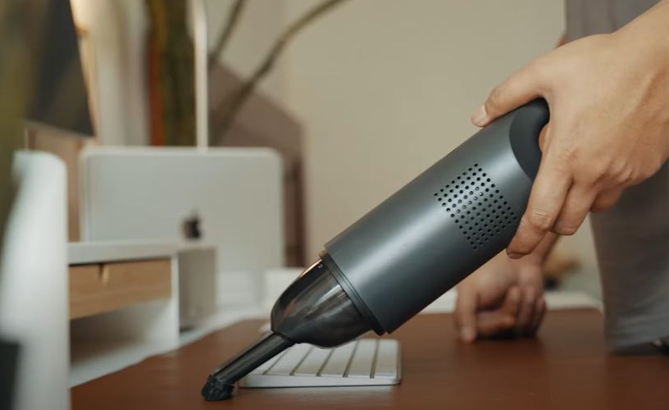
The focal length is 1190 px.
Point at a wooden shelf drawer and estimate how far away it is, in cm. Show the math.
Location: (117, 285)
Edge pixels: (70, 294), (170, 275)
Apparent span = √((170 - 70)² + (294 - 275)²) = 102 px
Real span ≈ 9.8 cm
Distance from the camera = focal length · real span / apparent span = 1190 · 9.8 / 102 = 114.3 cm
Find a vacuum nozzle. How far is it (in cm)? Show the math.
Location: (242, 366)
Edge pixels: (202, 396), (282, 337)
Apparent span = √((282 - 202)² + (396 - 337)²) = 99 px
Real span ≈ 7.1 cm
Distance from the camera = focal length · real span / apparent span = 1190 · 7.1 / 99 = 85.3 cm
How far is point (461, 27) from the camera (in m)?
1.03
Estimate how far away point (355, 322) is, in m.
0.84
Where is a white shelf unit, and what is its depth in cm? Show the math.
Location: (124, 323)
Edge pixels: (101, 375), (147, 241)
Apparent span = √((147 - 101)² + (375 - 241)²) = 142 px
Real span ≈ 14.7 cm
Distance from the camera = focal length · real span / apparent span = 1190 · 14.7 / 142 = 123.2 cm
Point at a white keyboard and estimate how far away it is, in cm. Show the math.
Location: (331, 366)
Edge pixels: (239, 381), (400, 360)
Apparent span = √((400 - 239)² + (381 - 360)²) = 162 px
Real span ≈ 12.4 cm
Distance from the camera = focal length · real span / apparent span = 1190 · 12.4 / 162 = 91.1 cm
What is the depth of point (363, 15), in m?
1.17
